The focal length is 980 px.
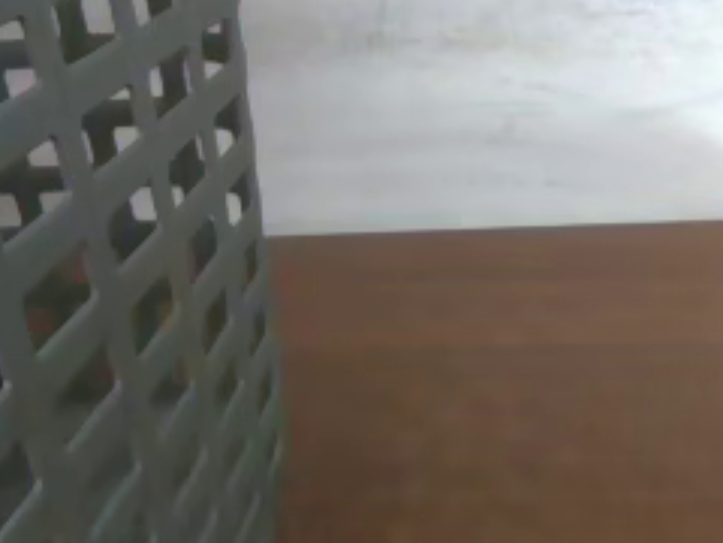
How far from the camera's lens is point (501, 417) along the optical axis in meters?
0.432

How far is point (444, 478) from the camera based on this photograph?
1.315 feet

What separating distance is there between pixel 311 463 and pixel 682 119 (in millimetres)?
322

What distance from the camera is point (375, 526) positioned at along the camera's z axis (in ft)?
1.250

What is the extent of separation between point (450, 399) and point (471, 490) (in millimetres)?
70

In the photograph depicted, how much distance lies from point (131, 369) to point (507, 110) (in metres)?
0.414

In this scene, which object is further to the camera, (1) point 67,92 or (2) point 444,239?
(2) point 444,239

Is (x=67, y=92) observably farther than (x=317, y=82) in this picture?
No

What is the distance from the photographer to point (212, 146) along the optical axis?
0.300m

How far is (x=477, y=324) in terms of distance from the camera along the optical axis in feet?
1.691

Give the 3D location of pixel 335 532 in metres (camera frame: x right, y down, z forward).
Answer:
(-0.009, 0.101, 0.382)

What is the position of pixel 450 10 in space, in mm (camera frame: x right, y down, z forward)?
(55, -154, 596)

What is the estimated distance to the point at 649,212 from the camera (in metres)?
0.617

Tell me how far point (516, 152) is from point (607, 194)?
6.4 centimetres

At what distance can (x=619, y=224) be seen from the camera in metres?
0.601

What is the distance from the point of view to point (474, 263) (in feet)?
1.911

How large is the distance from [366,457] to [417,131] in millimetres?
271

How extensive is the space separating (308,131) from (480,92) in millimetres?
115

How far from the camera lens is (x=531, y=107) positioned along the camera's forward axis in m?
0.608

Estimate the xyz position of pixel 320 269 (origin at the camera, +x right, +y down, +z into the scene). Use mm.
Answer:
(-22, 0, 608)
